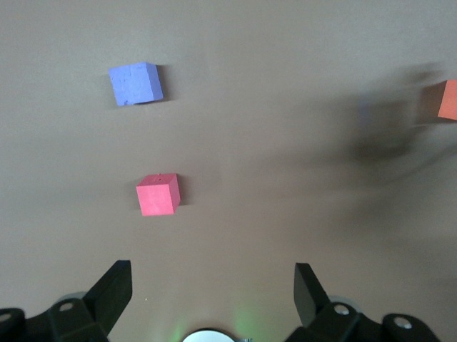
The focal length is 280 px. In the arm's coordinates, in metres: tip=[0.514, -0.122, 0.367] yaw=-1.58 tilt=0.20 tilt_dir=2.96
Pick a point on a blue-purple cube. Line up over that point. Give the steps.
Blue-purple cube: pixel (135, 83)
Spot straight below the gripper: (232, 151)
Offset right in the picture ≈ -0.149 m
Offset up in the picture ≈ 0.125 m
Picture right, in the arm's axes = (cos(yaw), sin(yaw)) = (cos(-1.58), sin(-1.58)) = (-0.009, -1.000)
Picture up, in the arm's axes = (-sin(yaw), cos(yaw)) = (1.000, -0.009)
Move = offset right × picture right + offset up × picture up = -0.149 × (-0.009, -1.000) + 0.125 × (1.000, -0.009) = (0.126, 0.148) m
Target = tip + move = (0.514, -0.122) + (0.126, 0.148) = (0.640, 0.026) m
Length of the move = √(0.126² + 0.148²) = 0.194 m
Lined up before moving (within 0.02 m)? 0.194 ≥ 0.02, so no
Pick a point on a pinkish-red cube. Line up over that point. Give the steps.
Pinkish-red cube: pixel (158, 194)
Spot straight below the gripper: (232, 151)
Offset right in the picture ≈ -0.132 m
Offset up in the picture ≈ -0.067 m
Picture right, in the arm's axes = (cos(yaw), sin(yaw)) = (cos(-1.58), sin(-1.58)) = (-0.009, -1.000)
Picture up, in the arm's axes = (-sin(yaw), cos(yaw)) = (1.000, -0.009)
Move = offset right × picture right + offset up × picture up = -0.132 × (-0.009, -1.000) + (-0.067) × (1.000, -0.009) = (-0.066, 0.133) m
Target = tip + move = (0.514, -0.122) + (-0.066, 0.133) = (0.448, 0.011) m
Length of the move = √((-0.066)² + 0.133²) = 0.148 m
Lined up before moving (within 0.02 m)? 0.148 ≥ 0.02, so no
